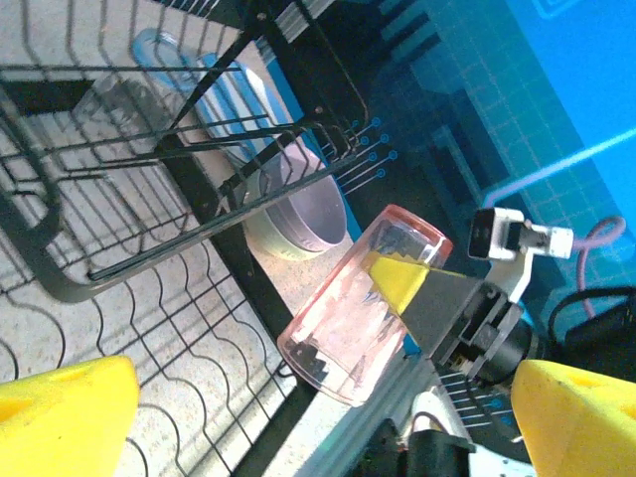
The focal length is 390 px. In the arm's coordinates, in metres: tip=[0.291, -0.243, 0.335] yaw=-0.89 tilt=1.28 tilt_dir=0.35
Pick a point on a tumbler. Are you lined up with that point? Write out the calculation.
Tumbler: pixel (363, 303)
Going straight down, the gripper lands: left of the picture
Error right in the picture ≈ 0.127 m
Error up in the picture ≈ 0.100 m
Picture right, in the arm's axes = (cos(yaw), sin(yaw)) = (cos(-0.89), sin(-0.89)) = (0.629, -0.777)
Picture up, in the arm's axes = (-sin(yaw), cos(yaw)) = (0.777, 0.629)
Move = error right × picture right + error up × picture up = 0.127 × (0.629, -0.777) + 0.100 × (0.777, 0.629) = (0.158, -0.036) m
Target = tip + move = (0.291, -0.243) + (0.158, -0.036) = (0.449, -0.279) m
Distance to move = √(0.158² + (-0.036)²) = 0.162 m
Lined up (within 0.02 m)? 0.162 ≥ 0.02, so no
